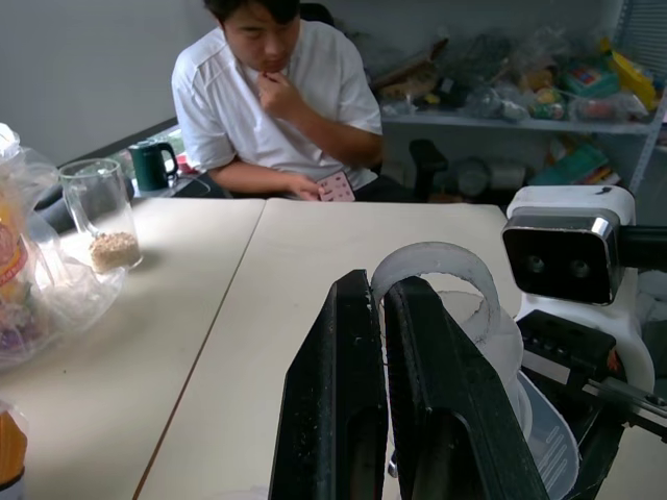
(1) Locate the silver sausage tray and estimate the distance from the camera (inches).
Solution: The camera can't see the silver sausage tray from here.
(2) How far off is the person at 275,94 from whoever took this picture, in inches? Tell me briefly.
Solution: 34.8 in from the camera.
